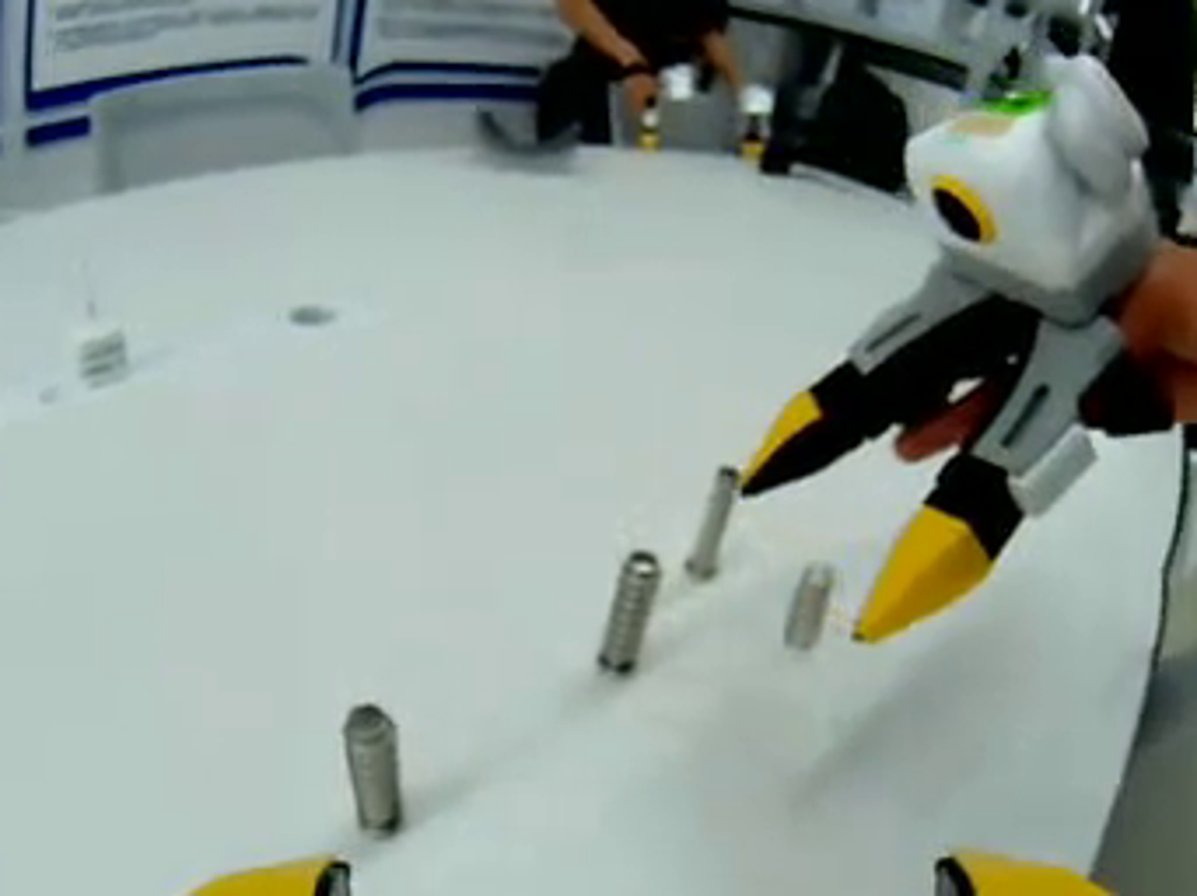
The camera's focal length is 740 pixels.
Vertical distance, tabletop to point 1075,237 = 8.4 inches.
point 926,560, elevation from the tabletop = 4.3 inches.
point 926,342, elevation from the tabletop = 5.8 inches.
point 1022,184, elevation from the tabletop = 8.7 inches.
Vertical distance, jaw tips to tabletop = 4.6 inches.
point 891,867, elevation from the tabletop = 0.0 inches.
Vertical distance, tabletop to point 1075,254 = 8.2 inches.
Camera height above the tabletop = 9.0 inches.
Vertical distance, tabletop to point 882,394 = 4.8 inches.
